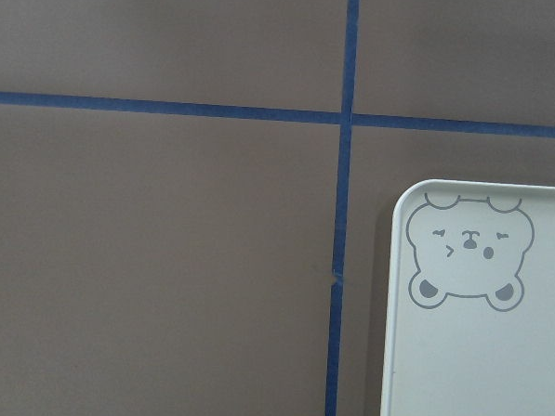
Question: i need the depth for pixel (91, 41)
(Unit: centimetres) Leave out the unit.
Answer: 35.7

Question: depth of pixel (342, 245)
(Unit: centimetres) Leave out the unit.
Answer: 37.0

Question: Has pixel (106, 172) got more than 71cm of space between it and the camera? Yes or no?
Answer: No.

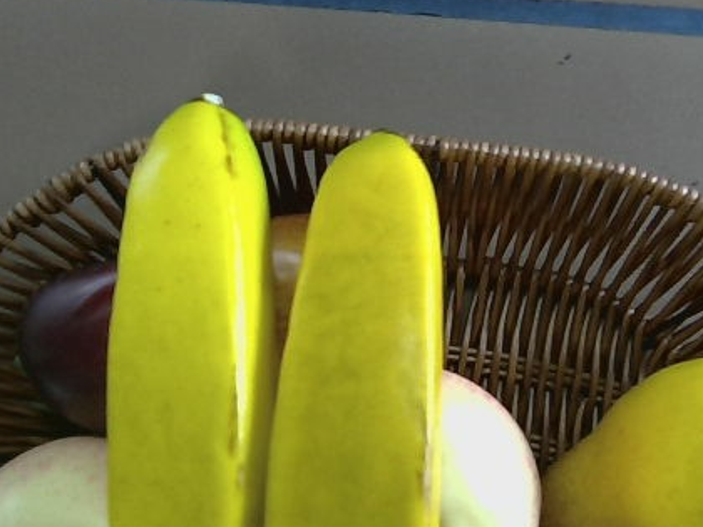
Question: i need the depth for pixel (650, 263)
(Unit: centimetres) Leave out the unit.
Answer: 24.9

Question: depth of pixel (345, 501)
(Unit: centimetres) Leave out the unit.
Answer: 16.9

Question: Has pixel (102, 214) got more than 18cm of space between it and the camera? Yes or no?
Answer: Yes.

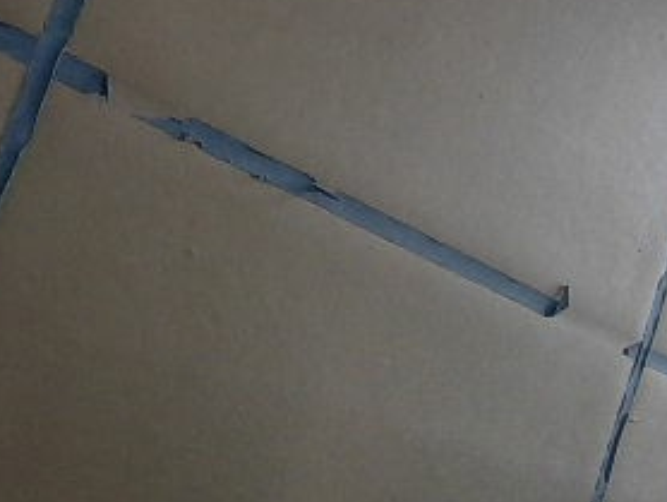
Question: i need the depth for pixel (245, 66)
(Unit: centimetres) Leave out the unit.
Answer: 42.3

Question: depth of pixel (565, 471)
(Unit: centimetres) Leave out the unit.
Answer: 59.7

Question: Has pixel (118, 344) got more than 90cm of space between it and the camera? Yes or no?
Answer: No.

